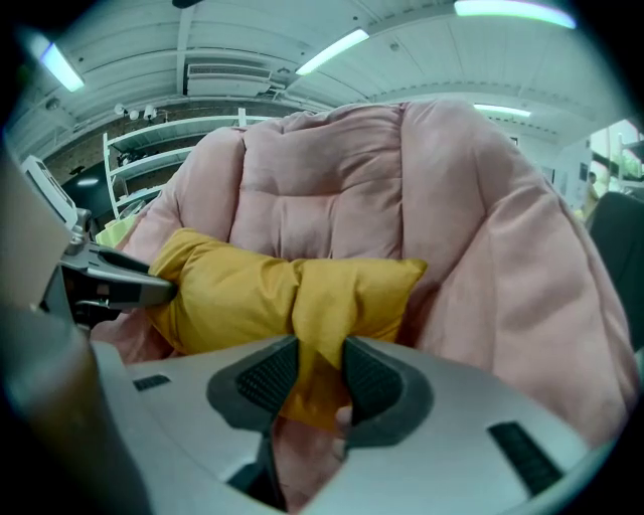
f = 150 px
What's the z-distance of pixel column 336, row 192 from the camera (metres)? A rough figure will do. Format: JSON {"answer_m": 0.27}
In three-dimensional space, how far apart are pixel column 291, row 151 and pixel column 349, row 235 (metres)? A rough figure will do. Format: JSON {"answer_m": 0.20}
Compare pixel column 349, row 235 with pixel column 223, row 148: which one is closer to the camera? Format: JSON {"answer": "pixel column 349, row 235"}
Estimate the true distance between pixel column 221, row 261 and pixel column 223, row 148. (in metres) A rough figure will do. Format: JSON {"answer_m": 0.34}
Do you think pixel column 216, row 183 or pixel column 221, row 261 is closer to the camera? Format: JSON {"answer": "pixel column 221, row 261"}
Tell me the distance from the viewpoint to pixel column 361, row 130. (in metres) A rough figure will do. Format: JSON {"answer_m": 0.22}
Estimate the camera's range to pixel column 291, row 151. (in metres) A rough figure will do. Format: JSON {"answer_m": 0.25}
